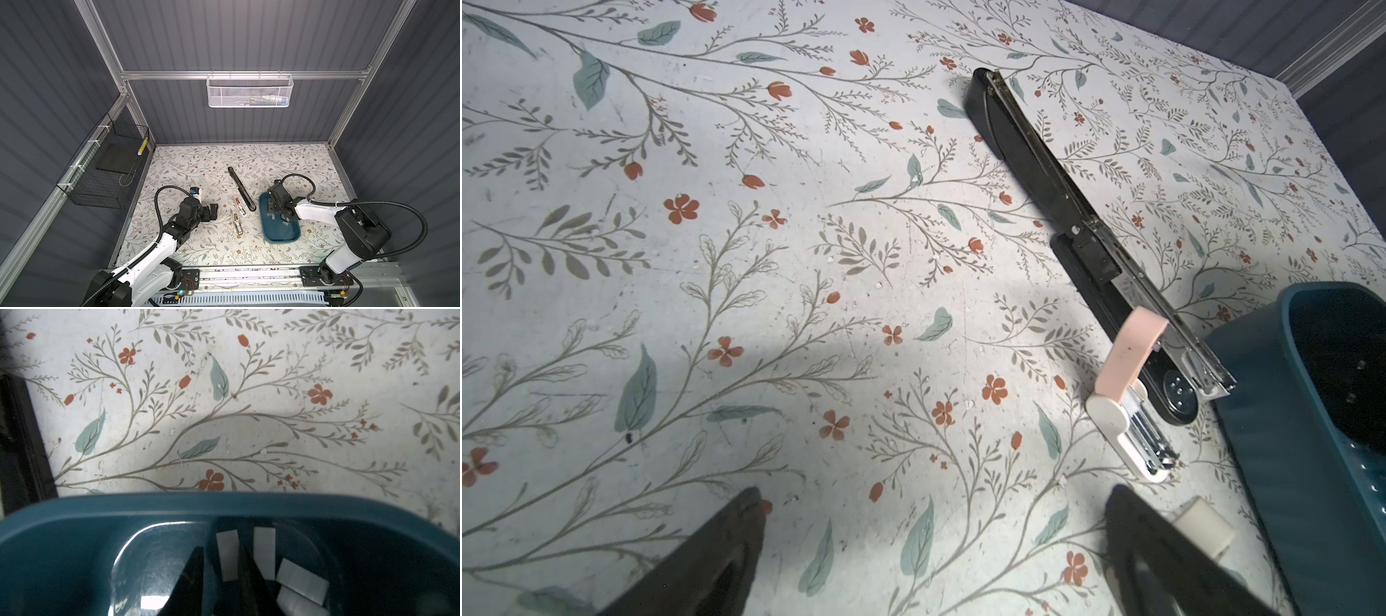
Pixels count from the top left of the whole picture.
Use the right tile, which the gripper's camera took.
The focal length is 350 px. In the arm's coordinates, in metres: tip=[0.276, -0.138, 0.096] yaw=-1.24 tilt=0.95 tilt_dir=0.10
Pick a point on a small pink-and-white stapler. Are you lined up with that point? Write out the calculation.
Small pink-and-white stapler: at (1129, 394)
Going straight down, the gripper lands at: (877, 498)
Error right in the picture ~ 0.148 m
Error up in the picture ~ 0.051 m
Picture right, in the arm's axes = (cos(yaw), sin(yaw)) = (cos(-1.24), sin(-1.24)) = (0.325, -0.946)
Picture up, in the arm's axes = (-sin(yaw), cos(yaw)) = (0.946, 0.325)
Move = error right * picture right + error up * picture up = 0.148 * (0.325, -0.946) + 0.051 * (0.946, 0.325) = (0.096, -0.123) m
Target = tip + move = (0.276, -0.138) + (0.096, -0.123) = (0.372, -0.261) m
Distance to move = sqrt(0.096**2 + (-0.123)**2) = 0.156 m
Lined up (within 0.02 m)? 0.156 >= 0.02, so no
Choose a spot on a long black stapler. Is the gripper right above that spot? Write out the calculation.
Long black stapler: at (1080, 235)
Going straight down, the gripper lands at: (877, 498)
Error right in the picture ~ 0.133 m
Error up in the picture ~ 0.155 m
Picture right, in the arm's axes = (cos(yaw), sin(yaw)) = (cos(-1.24), sin(-1.24)) = (0.325, -0.946)
Picture up, in the arm's axes = (-sin(yaw), cos(yaw)) = (0.946, 0.325)
Move = error right * picture right + error up * picture up = 0.133 * (0.325, -0.946) + 0.155 * (0.946, 0.325) = (0.190, -0.075) m
Target = tip + move = (0.276, -0.138) + (0.190, -0.075) = (0.466, -0.213) m
Distance to move = sqrt(0.190**2 + (-0.075)**2) = 0.204 m
Lined up (within 0.02 m)? 0.204 >= 0.02, so no
